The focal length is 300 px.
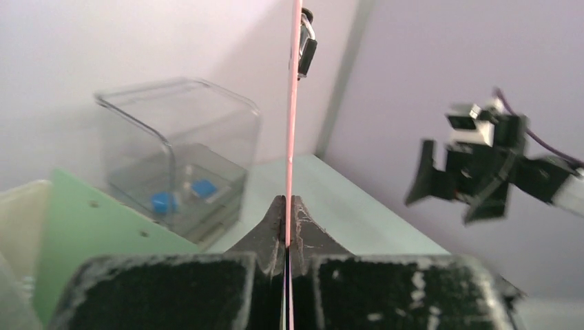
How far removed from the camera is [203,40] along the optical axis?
0.703 meters

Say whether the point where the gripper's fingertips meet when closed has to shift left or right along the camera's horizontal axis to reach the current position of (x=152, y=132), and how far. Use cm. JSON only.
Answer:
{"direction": "left", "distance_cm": 20.0}

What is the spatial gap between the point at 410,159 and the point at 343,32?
0.473 metres

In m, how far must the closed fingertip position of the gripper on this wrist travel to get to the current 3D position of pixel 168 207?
0.389

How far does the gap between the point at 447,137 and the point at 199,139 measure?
708 millimetres

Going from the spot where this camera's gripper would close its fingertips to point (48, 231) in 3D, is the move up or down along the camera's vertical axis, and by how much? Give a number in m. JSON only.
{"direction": "down", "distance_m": 0.062}

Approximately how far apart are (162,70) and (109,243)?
0.481 metres

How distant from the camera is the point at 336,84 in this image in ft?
3.559

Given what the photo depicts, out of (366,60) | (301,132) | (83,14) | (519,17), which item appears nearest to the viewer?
(83,14)

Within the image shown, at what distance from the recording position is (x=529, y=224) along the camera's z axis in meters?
0.743

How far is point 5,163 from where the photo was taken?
581mm

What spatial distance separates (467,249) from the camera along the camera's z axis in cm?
86.6

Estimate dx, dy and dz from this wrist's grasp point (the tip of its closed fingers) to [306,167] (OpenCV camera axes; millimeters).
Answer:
(48, -13, 944)

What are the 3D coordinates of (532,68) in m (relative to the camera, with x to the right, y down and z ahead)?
(0.561, -0.230, 0.688)

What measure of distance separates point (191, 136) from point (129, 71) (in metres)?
0.306

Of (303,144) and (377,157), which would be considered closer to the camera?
(377,157)

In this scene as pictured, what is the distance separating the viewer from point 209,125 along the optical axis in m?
0.501

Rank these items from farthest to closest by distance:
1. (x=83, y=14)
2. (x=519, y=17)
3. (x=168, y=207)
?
(x=519, y=17) > (x=83, y=14) > (x=168, y=207)

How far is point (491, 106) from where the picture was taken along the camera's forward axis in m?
0.435

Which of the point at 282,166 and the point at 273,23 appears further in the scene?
the point at 282,166

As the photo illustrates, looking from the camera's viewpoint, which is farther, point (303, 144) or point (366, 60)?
point (303, 144)

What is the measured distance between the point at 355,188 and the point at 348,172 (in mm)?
111

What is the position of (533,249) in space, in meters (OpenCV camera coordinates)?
(0.611, 0.214, 0.746)

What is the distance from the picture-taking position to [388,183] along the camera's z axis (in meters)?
1.027

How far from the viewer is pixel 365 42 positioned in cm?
100.4

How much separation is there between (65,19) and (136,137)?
289mm

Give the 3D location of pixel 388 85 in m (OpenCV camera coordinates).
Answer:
(0.310, -0.265, 0.970)
